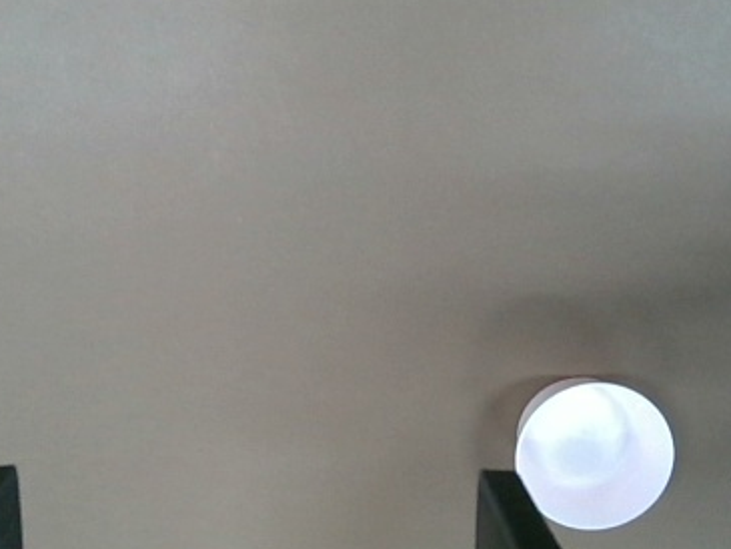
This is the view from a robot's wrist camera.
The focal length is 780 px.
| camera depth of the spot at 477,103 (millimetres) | 593 |
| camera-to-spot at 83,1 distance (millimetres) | 564 |
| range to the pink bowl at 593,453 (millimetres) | 653 |
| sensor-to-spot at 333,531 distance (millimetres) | 667 |
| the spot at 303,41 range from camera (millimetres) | 577 |
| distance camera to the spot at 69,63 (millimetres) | 573 |
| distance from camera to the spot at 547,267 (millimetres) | 623 |
